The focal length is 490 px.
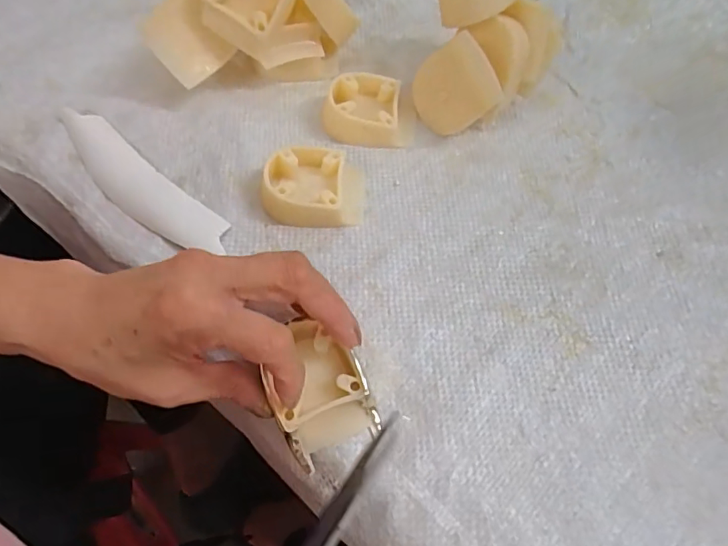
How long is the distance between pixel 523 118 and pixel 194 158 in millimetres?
225

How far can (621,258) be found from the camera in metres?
0.30

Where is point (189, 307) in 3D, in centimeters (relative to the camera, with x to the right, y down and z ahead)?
(-6.8, 1.4, 19.3)

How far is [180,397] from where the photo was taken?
0.720ft

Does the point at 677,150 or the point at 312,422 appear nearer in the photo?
the point at 312,422

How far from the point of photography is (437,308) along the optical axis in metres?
0.28

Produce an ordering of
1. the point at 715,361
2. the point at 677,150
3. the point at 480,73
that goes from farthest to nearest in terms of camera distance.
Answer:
the point at 677,150
the point at 480,73
the point at 715,361

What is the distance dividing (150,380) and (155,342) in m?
0.02

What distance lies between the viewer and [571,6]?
0.39 metres

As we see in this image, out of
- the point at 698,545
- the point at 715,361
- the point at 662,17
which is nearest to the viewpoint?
the point at 698,545

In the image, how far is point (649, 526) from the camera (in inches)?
8.97

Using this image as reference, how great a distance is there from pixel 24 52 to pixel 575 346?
0.42 m

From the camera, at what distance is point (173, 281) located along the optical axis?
0.660 feet

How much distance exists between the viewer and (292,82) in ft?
1.15

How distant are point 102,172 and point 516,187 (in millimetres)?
263

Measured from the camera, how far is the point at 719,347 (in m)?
0.27

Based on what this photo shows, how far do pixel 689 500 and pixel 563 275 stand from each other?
0.12 m

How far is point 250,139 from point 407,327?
16.5 centimetres

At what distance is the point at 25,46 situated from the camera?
14.36 inches

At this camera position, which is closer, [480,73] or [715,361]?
[715,361]

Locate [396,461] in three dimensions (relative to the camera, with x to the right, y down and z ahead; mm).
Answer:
(16, 91, 239)

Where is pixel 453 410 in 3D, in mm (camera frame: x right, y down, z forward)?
(45, 69, 249)

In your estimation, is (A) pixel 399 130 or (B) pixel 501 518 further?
(A) pixel 399 130
